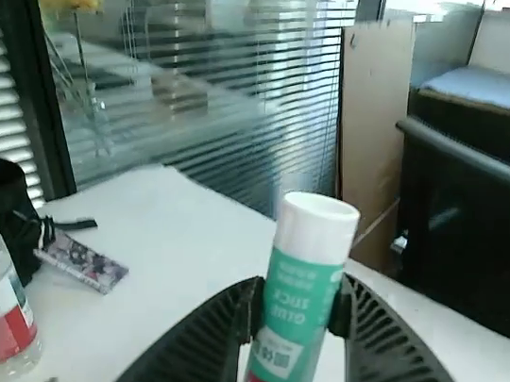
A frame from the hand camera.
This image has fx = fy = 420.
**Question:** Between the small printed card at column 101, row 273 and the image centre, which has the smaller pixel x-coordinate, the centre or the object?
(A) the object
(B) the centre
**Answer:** A

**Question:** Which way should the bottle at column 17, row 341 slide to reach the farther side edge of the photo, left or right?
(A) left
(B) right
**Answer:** B

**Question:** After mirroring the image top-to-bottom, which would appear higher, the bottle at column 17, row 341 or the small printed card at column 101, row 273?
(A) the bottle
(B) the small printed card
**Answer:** A

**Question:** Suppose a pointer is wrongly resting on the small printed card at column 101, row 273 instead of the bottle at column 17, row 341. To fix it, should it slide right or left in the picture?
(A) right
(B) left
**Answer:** B

